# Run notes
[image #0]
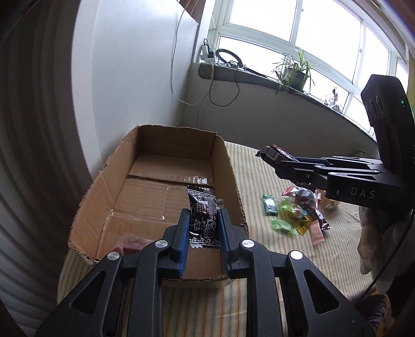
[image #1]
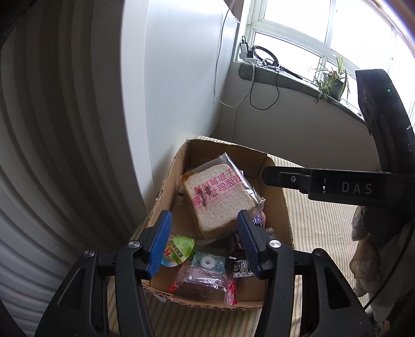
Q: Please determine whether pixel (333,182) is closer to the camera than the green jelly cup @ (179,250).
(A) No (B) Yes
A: (B)
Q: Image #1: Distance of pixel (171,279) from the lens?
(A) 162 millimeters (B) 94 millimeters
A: (A)
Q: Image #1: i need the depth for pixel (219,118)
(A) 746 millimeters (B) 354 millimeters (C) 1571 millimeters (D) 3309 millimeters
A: (A)
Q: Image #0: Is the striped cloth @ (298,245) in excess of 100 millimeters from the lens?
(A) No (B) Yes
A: (B)
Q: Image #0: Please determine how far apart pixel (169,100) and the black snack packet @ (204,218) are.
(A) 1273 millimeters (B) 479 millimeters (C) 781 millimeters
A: (B)
